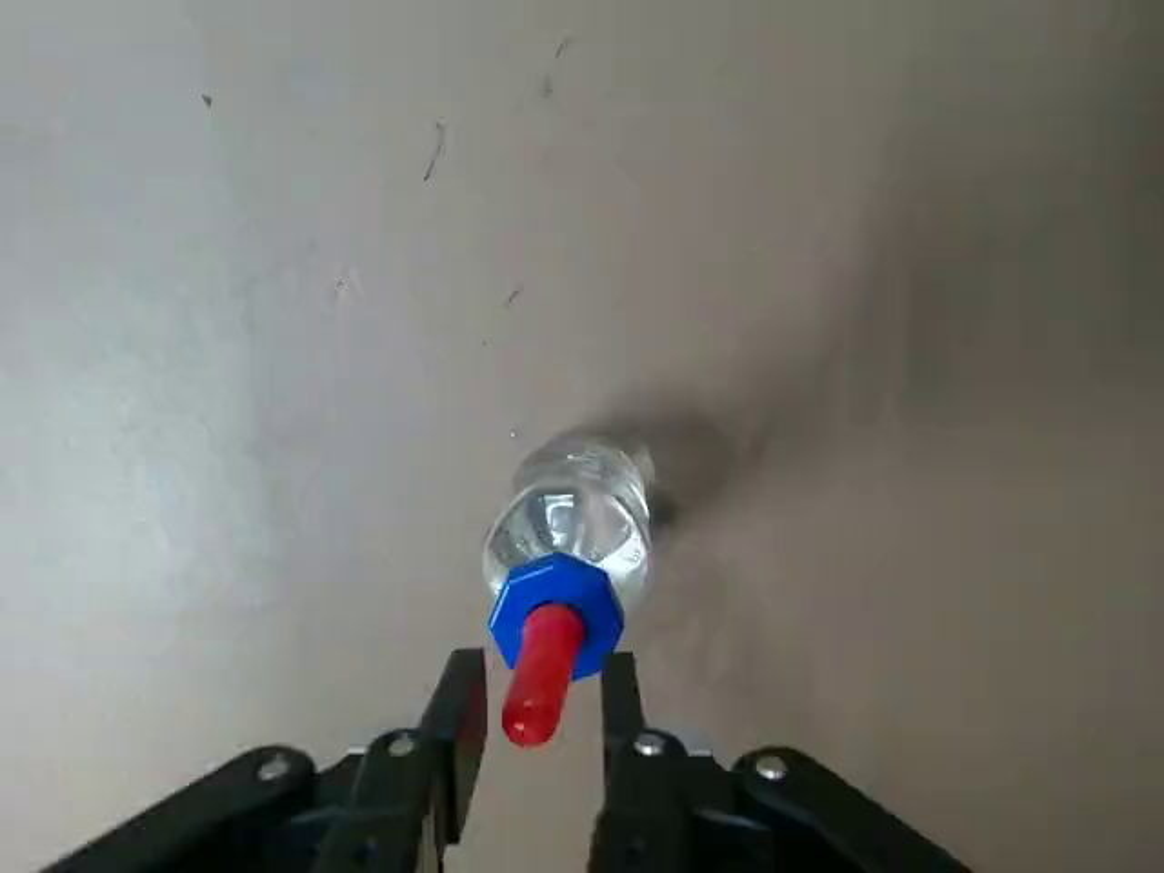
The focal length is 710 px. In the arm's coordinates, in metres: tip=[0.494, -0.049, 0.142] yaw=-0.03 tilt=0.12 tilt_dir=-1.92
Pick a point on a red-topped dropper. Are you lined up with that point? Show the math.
Red-topped dropper: at (555, 628)
Going straight down, the gripper lands at: (547, 676)
Gap right in the image ≈ 0.000 m
Gap up in the image ≈ 0.001 m
Image right, in the arm's axes = (cos(yaw), sin(yaw)) = (cos(-0.03), sin(-0.03)) = (1.000, -0.030)
Image up, in the arm's axes = (-sin(yaw), cos(yaw)) = (0.030, 1.000)
Move = gap right × image right + gap up × image up = 0.000 × (1.000, -0.030) + 0.001 × (0.030, 1.000) = (0.000, 0.001) m
New position = tip + move = (0.494, -0.049) + (0.000, 0.001) = (0.494, -0.048) m
Distance to move = √(0.000² + 0.001²) = 0.001 m
Lined up (within 0.02 m)? 0.001 < 0.02, so yes
